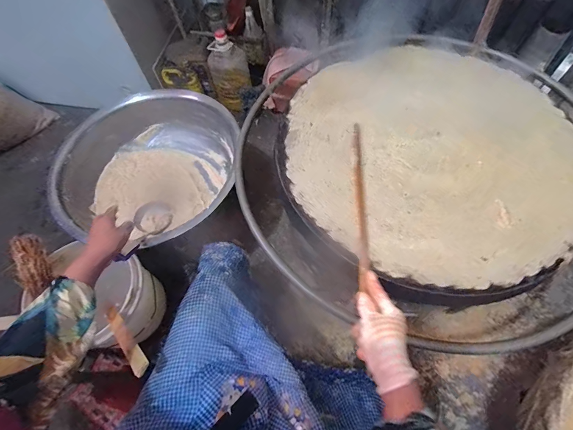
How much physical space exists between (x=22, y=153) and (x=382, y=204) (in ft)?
6.320

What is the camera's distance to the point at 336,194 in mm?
607

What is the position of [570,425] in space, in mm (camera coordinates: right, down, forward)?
(564, 418, 612)

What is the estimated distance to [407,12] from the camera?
116.1 centimetres

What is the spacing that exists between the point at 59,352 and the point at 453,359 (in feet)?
3.336

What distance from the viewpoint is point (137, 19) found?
4.117ft

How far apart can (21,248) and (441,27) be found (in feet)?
5.029

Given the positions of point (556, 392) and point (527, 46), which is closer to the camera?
point (556, 392)

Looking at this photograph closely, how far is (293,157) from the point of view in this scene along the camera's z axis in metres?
0.650

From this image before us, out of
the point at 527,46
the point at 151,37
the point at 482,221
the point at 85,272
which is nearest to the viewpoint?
the point at 85,272

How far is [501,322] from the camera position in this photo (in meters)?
0.985

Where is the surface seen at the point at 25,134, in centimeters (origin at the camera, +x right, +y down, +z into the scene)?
(-135.3, -41.8, 159.7)

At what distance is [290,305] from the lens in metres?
1.014

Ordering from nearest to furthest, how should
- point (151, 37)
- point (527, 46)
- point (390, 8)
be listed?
1. point (527, 46)
2. point (390, 8)
3. point (151, 37)

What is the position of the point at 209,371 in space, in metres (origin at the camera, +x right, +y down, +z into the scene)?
(-0.130, 0.263, 0.517)

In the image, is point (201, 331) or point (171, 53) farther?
point (171, 53)

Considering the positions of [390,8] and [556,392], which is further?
[390,8]

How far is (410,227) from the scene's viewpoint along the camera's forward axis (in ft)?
1.890

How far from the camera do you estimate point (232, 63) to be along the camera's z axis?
1.289 meters

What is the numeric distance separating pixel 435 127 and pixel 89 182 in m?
1.033

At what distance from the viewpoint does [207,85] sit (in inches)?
55.11

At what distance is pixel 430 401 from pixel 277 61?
1.359m

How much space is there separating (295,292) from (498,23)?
1.256m
